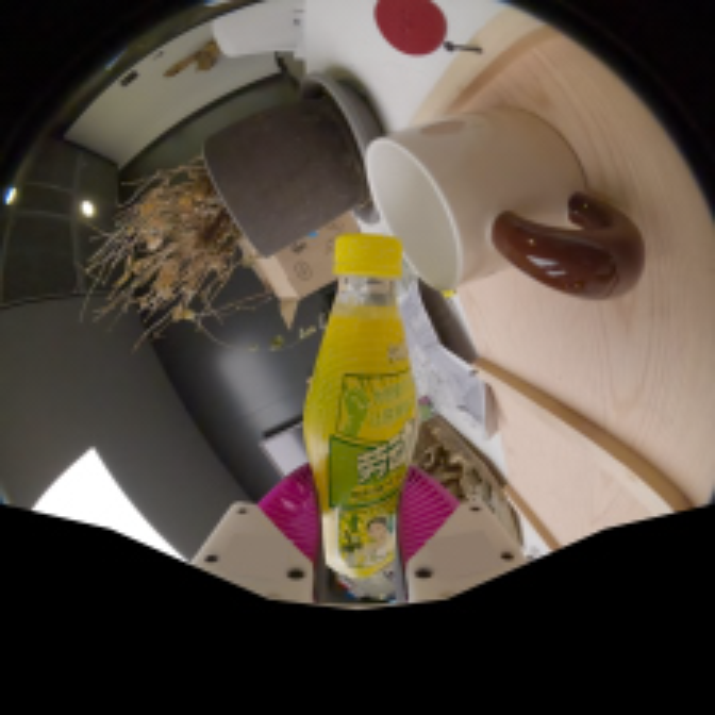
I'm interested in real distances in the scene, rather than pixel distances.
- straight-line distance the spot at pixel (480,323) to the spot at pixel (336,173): 246 millimetres
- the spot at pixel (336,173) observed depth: 280 millimetres
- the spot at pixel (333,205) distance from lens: 325 millimetres
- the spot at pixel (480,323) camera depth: 303 millimetres
